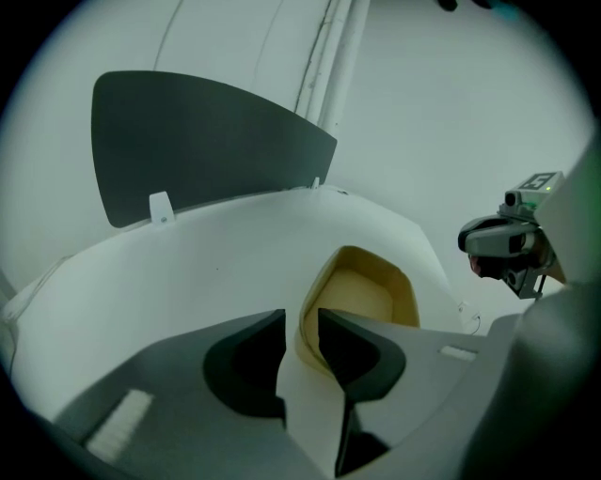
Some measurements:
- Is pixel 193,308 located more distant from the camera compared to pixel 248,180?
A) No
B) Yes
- A)
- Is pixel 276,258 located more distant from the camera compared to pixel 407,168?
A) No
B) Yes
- A)
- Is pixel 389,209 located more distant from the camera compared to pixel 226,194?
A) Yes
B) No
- A)
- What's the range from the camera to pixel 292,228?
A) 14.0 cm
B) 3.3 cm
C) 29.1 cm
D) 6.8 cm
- C)
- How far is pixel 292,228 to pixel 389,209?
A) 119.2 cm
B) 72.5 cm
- B)
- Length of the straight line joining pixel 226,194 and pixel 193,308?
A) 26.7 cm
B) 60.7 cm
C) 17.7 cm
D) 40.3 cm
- A)
